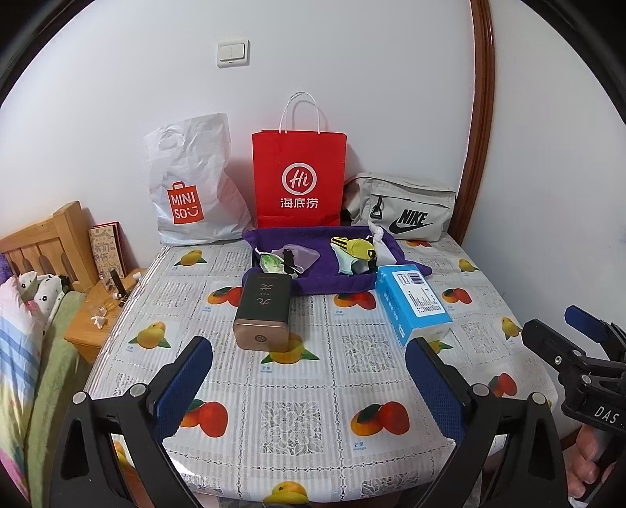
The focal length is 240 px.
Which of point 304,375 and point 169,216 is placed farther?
point 169,216

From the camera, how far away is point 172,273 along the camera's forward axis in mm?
492

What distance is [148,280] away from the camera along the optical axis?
46.8 cm

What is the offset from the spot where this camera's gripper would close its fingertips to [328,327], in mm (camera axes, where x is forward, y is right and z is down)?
(277, 34, 62)

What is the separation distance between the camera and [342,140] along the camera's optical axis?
51.6 cm

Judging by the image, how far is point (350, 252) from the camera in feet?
1.532

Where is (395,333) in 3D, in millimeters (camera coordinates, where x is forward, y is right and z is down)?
(402, 154, 110)

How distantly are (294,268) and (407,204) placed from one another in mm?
373

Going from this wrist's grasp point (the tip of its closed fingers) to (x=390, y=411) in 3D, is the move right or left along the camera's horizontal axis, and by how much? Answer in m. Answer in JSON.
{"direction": "right", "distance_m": 0.114}

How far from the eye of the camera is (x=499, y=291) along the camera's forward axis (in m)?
0.617

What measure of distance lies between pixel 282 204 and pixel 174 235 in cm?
29.9

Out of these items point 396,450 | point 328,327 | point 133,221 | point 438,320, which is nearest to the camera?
point 396,450

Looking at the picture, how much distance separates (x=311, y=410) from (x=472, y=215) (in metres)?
0.857

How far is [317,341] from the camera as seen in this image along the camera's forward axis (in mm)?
381

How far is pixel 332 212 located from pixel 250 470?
59.2cm

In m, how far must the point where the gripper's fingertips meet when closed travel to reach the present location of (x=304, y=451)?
0.216

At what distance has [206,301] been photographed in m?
0.436

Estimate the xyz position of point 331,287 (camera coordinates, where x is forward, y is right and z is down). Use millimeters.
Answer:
(458, 42, 31)

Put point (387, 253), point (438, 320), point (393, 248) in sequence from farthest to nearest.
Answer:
1. point (393, 248)
2. point (387, 253)
3. point (438, 320)

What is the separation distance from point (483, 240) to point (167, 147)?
38.84 inches

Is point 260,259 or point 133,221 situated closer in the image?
point 260,259

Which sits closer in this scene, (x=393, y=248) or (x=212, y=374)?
(x=212, y=374)

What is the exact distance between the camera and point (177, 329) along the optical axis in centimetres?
37.3

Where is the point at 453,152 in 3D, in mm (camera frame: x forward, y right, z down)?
(656, 506, -416)

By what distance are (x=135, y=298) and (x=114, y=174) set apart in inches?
20.12

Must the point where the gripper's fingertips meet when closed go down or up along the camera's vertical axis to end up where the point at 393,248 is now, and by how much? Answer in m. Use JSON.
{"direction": "up", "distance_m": 0.090}

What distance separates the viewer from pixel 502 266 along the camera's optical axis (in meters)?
0.603
